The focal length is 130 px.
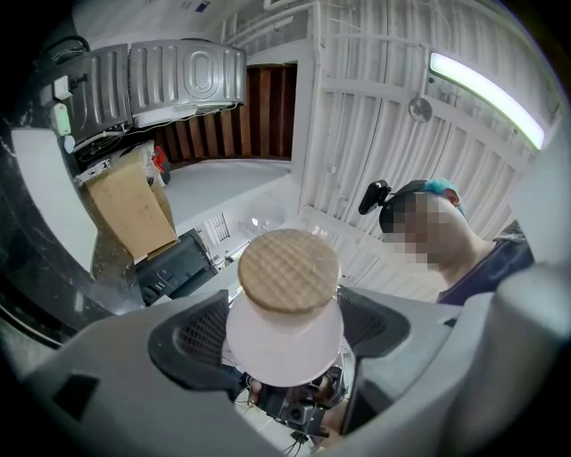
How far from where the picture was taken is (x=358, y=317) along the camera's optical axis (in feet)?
0.193

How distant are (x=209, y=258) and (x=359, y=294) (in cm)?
160.0

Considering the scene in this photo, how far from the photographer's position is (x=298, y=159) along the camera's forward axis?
1.604m

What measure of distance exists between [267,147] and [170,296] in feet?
7.636

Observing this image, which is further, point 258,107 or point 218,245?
point 218,245

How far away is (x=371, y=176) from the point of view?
136.4 centimetres

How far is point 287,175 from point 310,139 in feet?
1.787

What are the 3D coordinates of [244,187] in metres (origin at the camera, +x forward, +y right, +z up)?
(1.388, -0.444, 0.404)

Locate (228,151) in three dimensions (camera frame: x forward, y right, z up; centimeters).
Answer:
(178.3, -84.4, 111.3)

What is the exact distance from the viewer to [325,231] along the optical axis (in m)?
2.247

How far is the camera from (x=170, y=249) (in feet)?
3.245

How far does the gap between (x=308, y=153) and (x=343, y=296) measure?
1.695 metres

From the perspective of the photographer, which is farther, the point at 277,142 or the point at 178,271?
the point at 277,142

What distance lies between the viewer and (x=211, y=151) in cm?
178.4

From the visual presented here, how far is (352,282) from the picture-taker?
2397 mm

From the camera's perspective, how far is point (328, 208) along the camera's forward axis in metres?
1.990

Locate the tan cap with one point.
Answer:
(288, 270)

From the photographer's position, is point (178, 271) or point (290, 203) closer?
point (178, 271)
